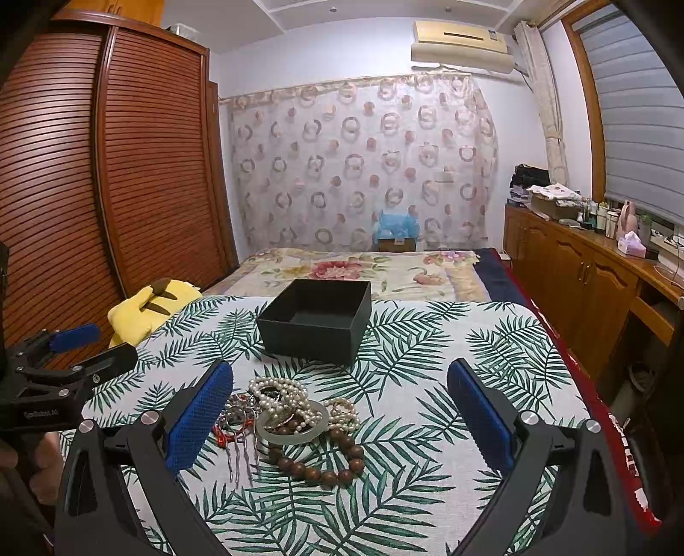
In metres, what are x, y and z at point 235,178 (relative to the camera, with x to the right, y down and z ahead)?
(-0.978, -1.029, 2.166)

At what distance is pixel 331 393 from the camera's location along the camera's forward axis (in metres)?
0.281

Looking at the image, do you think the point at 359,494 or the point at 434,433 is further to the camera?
the point at 434,433

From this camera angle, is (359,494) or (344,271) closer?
(359,494)

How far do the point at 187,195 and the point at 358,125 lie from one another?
4.789ft

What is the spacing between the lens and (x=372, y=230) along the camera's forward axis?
7.249 ft

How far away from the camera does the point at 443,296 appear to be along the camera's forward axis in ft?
3.327

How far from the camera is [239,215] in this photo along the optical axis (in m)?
2.319

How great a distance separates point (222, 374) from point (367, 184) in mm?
2169

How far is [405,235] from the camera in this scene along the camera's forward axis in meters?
2.052

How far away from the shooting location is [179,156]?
3.224 ft

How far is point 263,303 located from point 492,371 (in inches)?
15.71

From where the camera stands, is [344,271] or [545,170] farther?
[545,170]

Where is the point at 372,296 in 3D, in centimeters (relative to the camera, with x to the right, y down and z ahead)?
(13.2, 3.1, 109.2)

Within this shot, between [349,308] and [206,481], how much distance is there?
320 mm

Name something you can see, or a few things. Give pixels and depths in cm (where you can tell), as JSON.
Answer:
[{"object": "ring-patterned curtain", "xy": [364, 167]}, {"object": "louvred wooden wardrobe", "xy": [107, 170]}, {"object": "black box", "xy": [316, 319]}, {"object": "palm-leaf cloth", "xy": [449, 342], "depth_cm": 33.4}, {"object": "air conditioner", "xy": [462, 41]}]

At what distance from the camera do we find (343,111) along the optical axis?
181.1cm

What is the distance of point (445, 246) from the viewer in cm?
211.9
